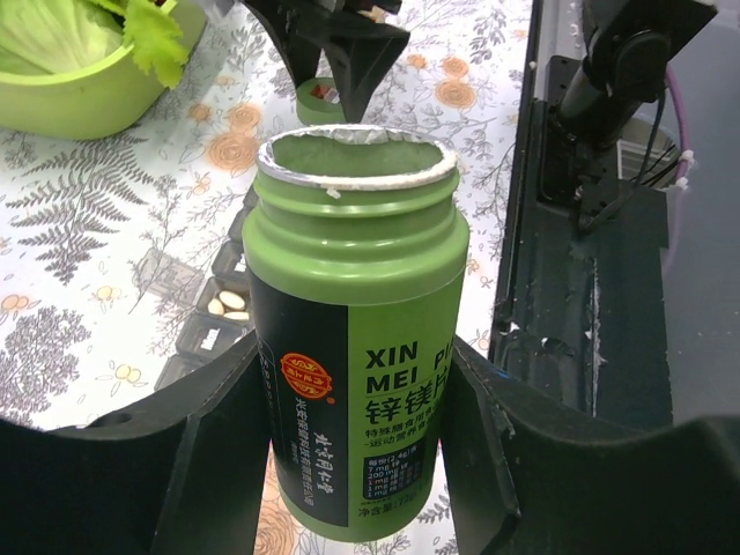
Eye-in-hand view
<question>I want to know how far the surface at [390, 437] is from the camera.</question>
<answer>10.3 centimetres</answer>
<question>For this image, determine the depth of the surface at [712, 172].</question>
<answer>42.6 centimetres</answer>
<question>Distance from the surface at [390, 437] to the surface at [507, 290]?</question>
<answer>26.7 centimetres</answer>
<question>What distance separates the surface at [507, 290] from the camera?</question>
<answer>34.7 centimetres</answer>
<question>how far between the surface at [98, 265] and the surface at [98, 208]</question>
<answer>5.1 centimetres</answer>
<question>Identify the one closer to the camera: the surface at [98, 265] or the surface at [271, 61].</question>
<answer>The surface at [98, 265]</answer>
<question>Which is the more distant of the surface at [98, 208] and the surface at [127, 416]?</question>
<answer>The surface at [98, 208]</answer>
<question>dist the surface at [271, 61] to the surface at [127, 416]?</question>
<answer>43.6 centimetres</answer>
